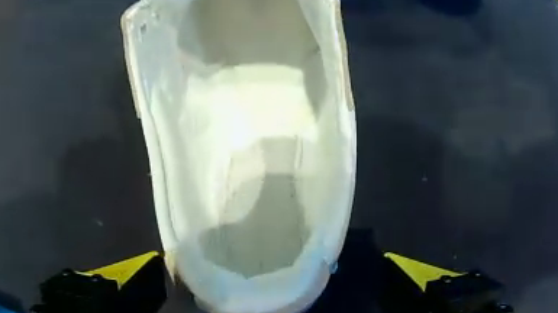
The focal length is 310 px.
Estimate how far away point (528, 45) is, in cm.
23.1
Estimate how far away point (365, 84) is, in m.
0.219
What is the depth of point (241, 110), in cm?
20.2
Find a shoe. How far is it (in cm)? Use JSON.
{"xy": [241, 105], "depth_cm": 20.2}
